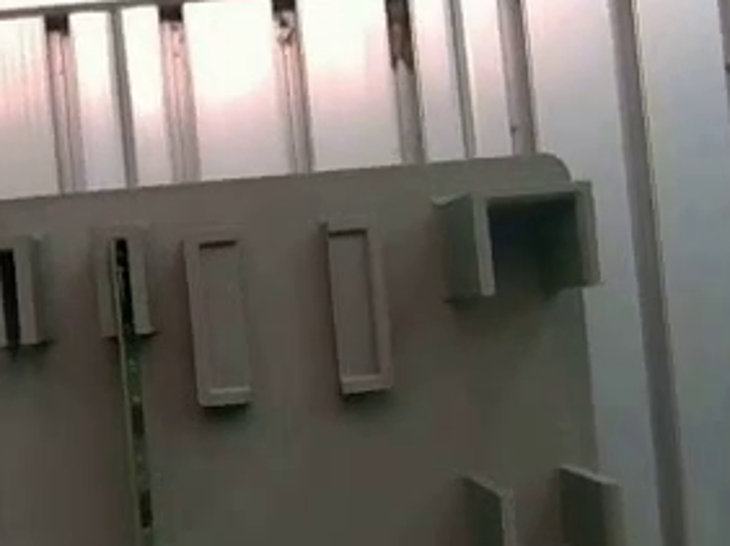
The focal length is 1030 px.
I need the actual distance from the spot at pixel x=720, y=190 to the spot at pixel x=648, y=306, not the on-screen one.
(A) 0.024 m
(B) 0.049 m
B
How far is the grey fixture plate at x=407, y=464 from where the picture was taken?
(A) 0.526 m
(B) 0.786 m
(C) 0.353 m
C
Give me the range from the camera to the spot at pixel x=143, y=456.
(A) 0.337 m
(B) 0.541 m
A
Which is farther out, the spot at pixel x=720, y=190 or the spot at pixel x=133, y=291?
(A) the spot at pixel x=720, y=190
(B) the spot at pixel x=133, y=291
A
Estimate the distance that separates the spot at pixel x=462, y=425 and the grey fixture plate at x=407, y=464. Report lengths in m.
0.023 m
